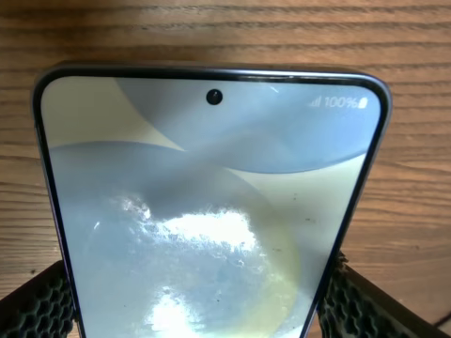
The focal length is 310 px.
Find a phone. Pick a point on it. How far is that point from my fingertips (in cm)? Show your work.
Where the fingertips would meet: pixel (182, 277), depth ≈ 9.5 cm
Phone: pixel (208, 159), depth ≈ 6.6 cm
Ahead = object depth − fingertip depth = 6.6 − 9.5 = -2.9 cm
Right of the fingertips ≈ 0.6 cm
Down from the fingertips ≈ -3.6 cm
Total distance = √(ahead² + right² + down²) = √((-2.9)² + 0.6² + (-3.6)²) = 4.7 cm
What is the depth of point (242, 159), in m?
0.065
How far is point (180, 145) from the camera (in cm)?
6.4
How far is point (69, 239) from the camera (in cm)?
7.4
